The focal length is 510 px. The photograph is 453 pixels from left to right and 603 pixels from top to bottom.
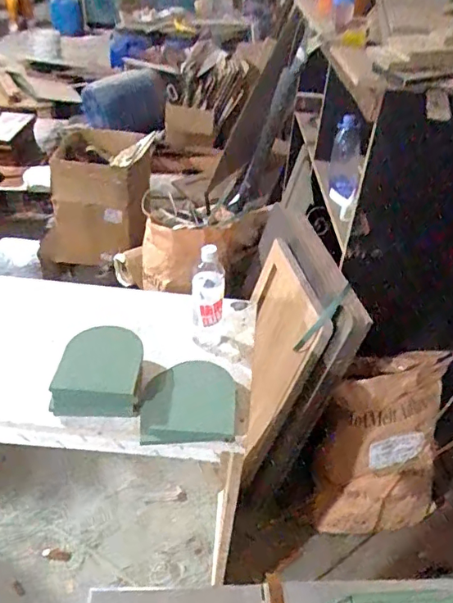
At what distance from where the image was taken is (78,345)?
1004mm

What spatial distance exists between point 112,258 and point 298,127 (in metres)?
1.051

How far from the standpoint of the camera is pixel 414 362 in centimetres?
145.1

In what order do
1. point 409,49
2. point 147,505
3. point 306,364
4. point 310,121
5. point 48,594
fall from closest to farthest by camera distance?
point 409,49
point 306,364
point 48,594
point 147,505
point 310,121

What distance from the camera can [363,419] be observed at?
4.755ft

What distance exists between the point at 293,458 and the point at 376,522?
1.057ft

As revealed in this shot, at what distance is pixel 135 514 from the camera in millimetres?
1610

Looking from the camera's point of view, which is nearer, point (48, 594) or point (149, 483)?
point (48, 594)

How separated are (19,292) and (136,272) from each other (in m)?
1.251

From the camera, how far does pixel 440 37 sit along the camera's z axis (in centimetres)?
101.2

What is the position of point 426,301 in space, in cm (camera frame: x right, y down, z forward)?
(55.3, 0.1, 141.4)

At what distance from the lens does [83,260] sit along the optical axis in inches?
104.87

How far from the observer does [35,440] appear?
1.282m

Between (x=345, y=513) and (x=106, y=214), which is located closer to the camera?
(x=345, y=513)

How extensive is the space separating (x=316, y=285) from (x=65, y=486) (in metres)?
1.028

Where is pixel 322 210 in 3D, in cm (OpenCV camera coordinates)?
(28.4, -27.0, 152.0)

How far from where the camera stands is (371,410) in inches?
56.48

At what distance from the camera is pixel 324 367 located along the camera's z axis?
1305mm

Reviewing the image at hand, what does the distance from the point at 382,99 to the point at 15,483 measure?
1545mm

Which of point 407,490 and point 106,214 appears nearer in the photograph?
point 407,490

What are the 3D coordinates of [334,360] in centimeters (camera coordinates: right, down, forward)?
(27.0, 14.6, 127.8)

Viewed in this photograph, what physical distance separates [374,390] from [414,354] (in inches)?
6.58

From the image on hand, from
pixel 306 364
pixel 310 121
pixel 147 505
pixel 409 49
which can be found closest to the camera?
pixel 409 49
